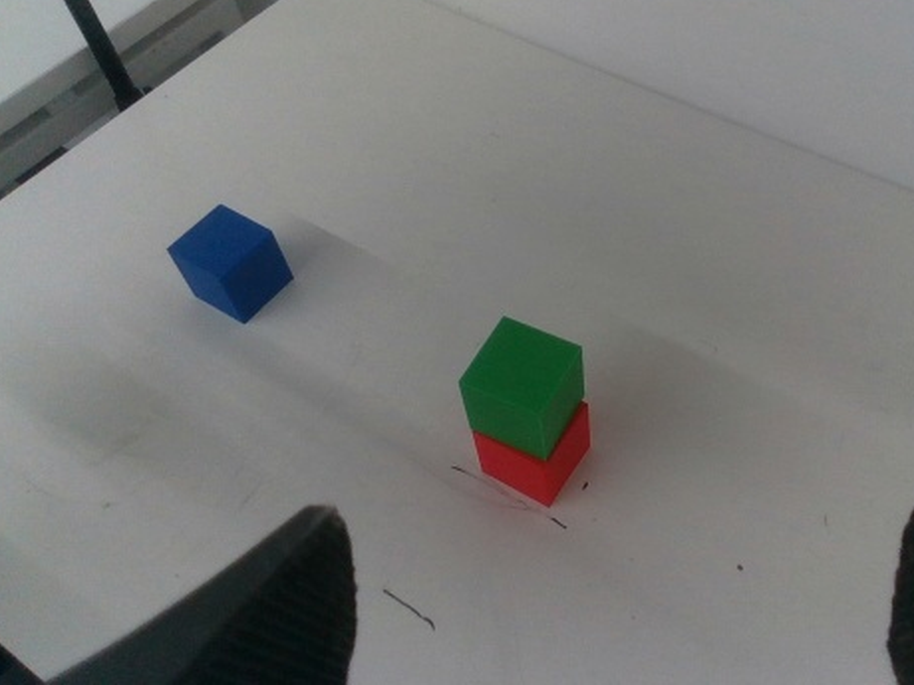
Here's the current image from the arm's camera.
Fingertips to the green cube at 523,378, what's the distance?

35.4 centimeters

